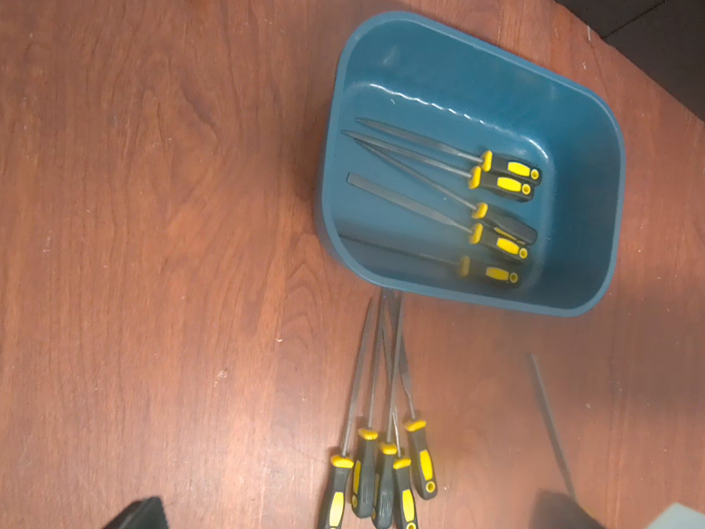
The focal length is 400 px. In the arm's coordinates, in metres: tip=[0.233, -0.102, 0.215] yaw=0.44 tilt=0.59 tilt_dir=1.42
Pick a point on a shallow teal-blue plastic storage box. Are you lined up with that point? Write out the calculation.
Shallow teal-blue plastic storage box: pixel (426, 79)
Going straight down, the gripper lands at: (253, 357)
Offset right in the image ≈ 0.130 m
Offset up in the image ≈ 0.202 m
Image right, in the arm's axes = (cos(yaw), sin(yaw)) = (cos(0.44), sin(0.44)) = (0.905, 0.426)
Image up, in the arm's axes = (-sin(yaw), cos(yaw)) = (-0.426, 0.905)
Move = offset right * image right + offset up * image up = 0.130 * (0.905, 0.426) + 0.202 * (-0.426, 0.905) = (0.032, 0.238) m
Goal = tip + move = (0.233, -0.102) + (0.032, 0.238) = (0.265, 0.136) m
Distance to move = sqrt(0.032^2 + 0.238^2) = 0.240 m
Lined up (within 0.02 m)? 0.240 >= 0.02, so no
